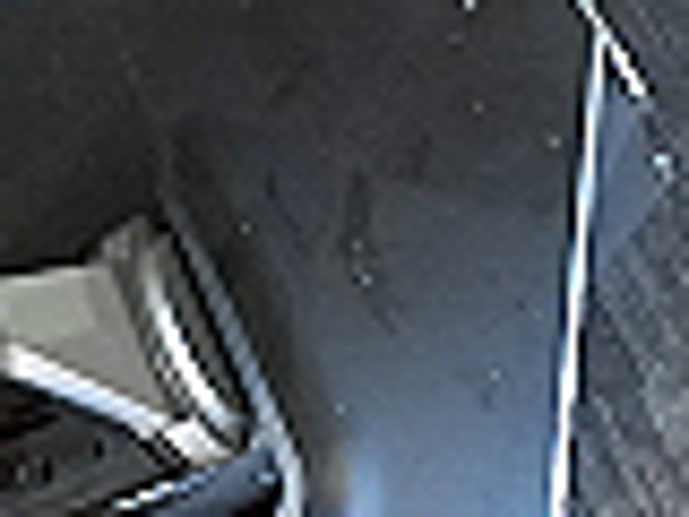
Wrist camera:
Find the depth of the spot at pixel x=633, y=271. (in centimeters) 67.8 centimeters
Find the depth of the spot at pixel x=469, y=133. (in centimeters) 40.4 centimeters
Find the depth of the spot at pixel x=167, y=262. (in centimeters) 35.7 centimeters
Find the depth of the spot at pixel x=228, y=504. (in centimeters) 43.0 centimeters
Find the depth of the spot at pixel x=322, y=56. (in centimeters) 42.3 centimeters
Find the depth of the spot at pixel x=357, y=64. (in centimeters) 41.8 centimeters
